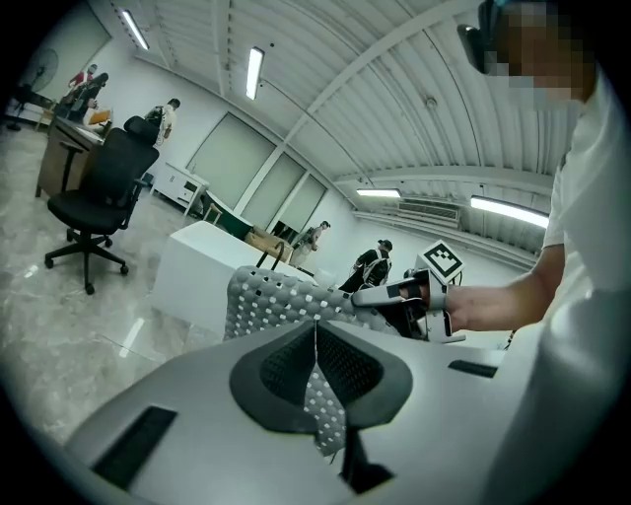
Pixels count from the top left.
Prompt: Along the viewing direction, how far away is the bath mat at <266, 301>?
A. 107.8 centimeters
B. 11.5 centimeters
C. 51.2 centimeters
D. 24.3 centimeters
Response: D

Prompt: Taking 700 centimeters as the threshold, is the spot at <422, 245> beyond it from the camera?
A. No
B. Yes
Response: A

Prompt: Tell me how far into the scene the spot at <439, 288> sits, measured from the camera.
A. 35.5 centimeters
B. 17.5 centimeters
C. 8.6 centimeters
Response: B

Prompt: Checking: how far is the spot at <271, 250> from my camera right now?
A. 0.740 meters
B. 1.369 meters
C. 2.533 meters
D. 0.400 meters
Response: C

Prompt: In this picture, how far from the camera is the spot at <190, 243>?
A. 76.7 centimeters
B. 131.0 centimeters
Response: A

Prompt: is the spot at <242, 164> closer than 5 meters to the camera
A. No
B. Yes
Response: B

